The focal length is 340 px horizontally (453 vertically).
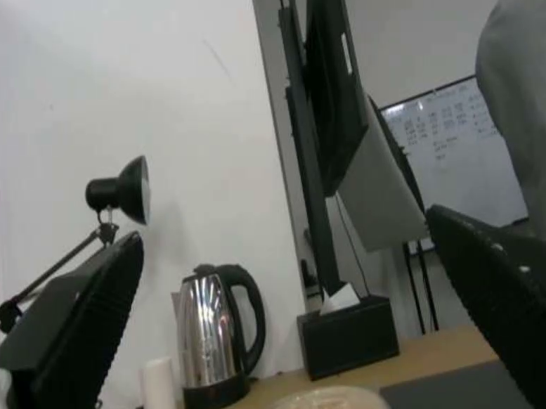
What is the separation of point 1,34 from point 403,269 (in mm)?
2932

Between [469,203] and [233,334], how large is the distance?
245.6cm

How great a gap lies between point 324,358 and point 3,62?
1162 millimetres

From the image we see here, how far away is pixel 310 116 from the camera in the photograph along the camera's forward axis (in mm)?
1056

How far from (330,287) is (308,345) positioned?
27.3 centimetres

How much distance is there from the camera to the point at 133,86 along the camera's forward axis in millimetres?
959

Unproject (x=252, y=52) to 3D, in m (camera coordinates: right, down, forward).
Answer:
(-0.057, -0.315, 0.933)

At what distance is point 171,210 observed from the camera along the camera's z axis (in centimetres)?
91.4

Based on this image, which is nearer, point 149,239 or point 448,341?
point 448,341

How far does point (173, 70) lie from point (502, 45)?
1.095 m

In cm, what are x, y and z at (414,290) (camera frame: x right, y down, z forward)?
(109.3, 50.3, 269.5)

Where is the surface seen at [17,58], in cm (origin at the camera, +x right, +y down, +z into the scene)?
(-80.2, -34.4, 100.5)

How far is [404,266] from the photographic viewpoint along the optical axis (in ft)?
9.836

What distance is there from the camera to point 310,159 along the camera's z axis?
3.350 feet

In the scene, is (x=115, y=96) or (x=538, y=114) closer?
(x=115, y=96)

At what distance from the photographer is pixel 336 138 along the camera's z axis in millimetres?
948

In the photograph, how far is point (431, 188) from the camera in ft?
8.768

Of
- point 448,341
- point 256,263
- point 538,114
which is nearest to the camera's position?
point 448,341

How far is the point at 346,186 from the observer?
2.065m

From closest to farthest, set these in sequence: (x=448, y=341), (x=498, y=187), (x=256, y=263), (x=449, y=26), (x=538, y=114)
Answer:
1. (x=448, y=341)
2. (x=256, y=263)
3. (x=538, y=114)
4. (x=498, y=187)
5. (x=449, y=26)

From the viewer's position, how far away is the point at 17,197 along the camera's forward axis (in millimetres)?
964

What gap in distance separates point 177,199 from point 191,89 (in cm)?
23.7

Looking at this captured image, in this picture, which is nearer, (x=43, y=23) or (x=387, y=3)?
(x=43, y=23)
